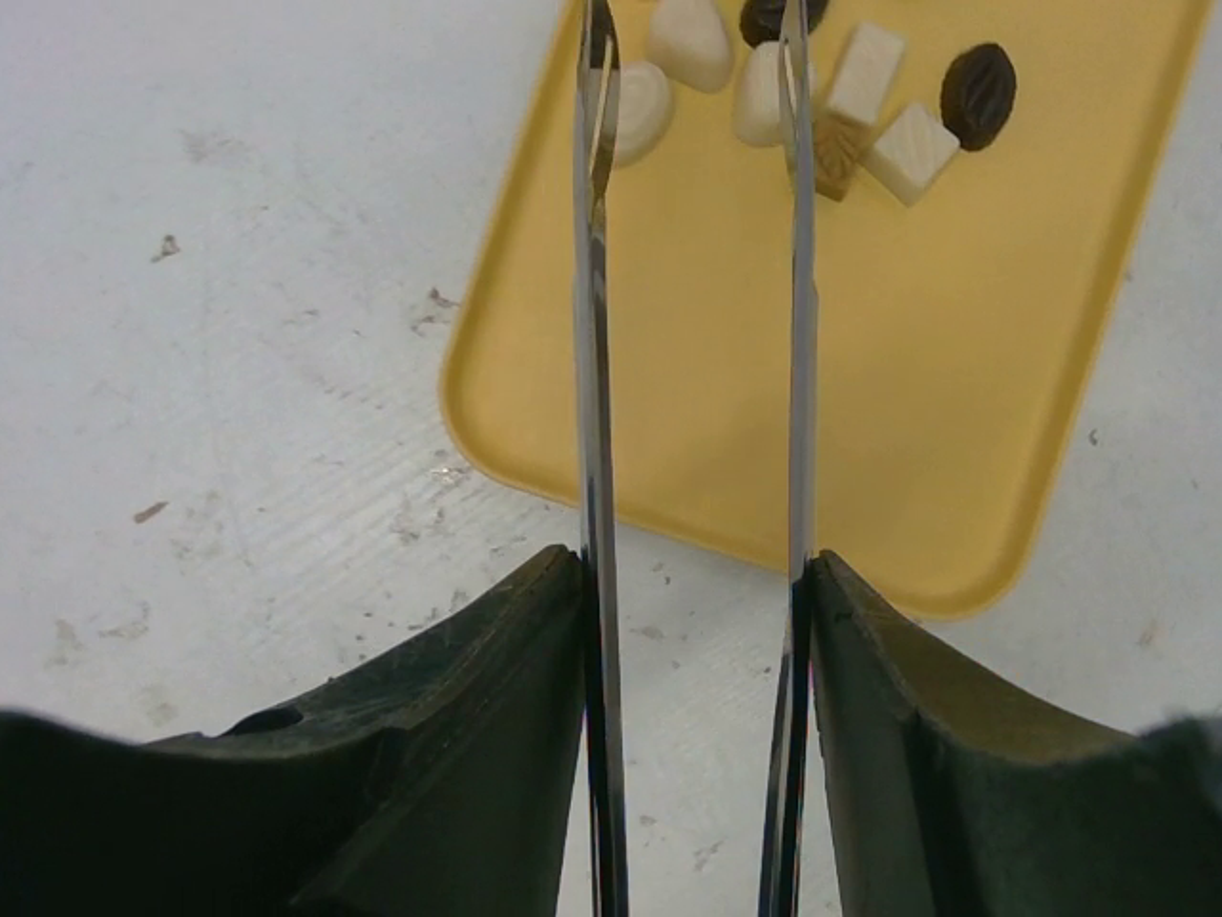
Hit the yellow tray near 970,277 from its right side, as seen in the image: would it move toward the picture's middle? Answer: yes
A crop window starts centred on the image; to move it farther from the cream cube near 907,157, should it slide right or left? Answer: left
